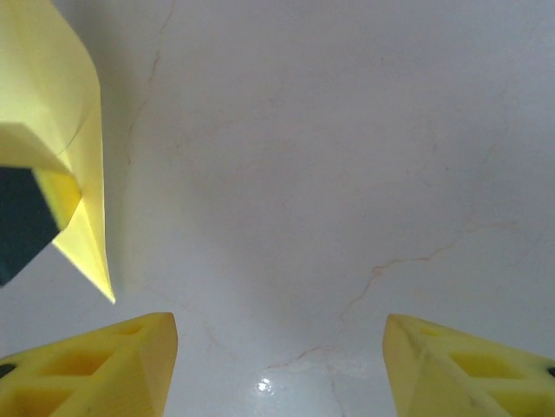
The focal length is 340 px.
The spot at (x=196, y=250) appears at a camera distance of 19.5 centimeters.
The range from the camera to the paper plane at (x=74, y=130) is 22.3 centimeters.
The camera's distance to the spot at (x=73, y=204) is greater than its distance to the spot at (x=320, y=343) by 3.9 centimeters.
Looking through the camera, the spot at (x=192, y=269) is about 19.8 centimeters away.
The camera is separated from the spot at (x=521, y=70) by 11.3 centimeters.
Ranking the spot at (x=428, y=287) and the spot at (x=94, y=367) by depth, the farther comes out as the spot at (x=428, y=287).
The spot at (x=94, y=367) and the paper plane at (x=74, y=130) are 19.6 centimeters apart.
